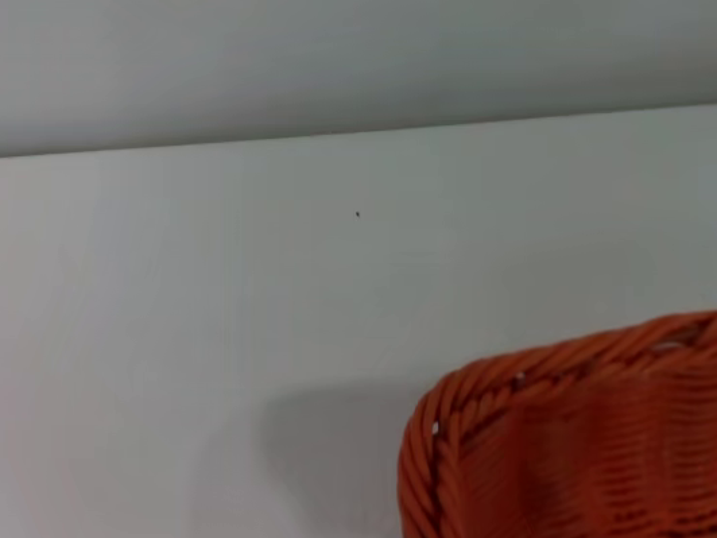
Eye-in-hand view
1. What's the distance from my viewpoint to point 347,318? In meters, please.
The distance from the camera to point 347,318 is 0.331m.
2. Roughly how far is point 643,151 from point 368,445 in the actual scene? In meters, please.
The distance separating point 643,151 and point 368,445 is roughly 0.189m.
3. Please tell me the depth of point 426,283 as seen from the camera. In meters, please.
From where the picture was taken, point 426,283 is about 0.340m away.
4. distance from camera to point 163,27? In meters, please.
The camera sees point 163,27 at a depth of 0.359m.
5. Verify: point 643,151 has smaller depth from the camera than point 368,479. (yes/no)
No
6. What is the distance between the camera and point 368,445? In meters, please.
In this image, the depth of point 368,445 is roughly 0.303m.
